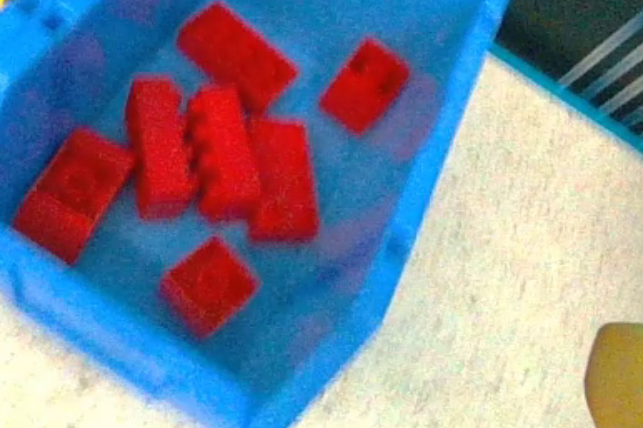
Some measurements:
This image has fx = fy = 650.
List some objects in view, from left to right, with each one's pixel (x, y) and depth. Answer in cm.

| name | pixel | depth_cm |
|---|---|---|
| red toy brick | [64, 207] | 28.5 |
| red toy brick | [154, 119] | 31.1 |
| red toy brick | [209, 287] | 28.6 |
| red toy brick | [224, 162] | 31.0 |
| red toy brick | [229, 50] | 36.0 |
| red toy brick | [287, 210] | 32.2 |
| red toy brick | [372, 80] | 35.9 |

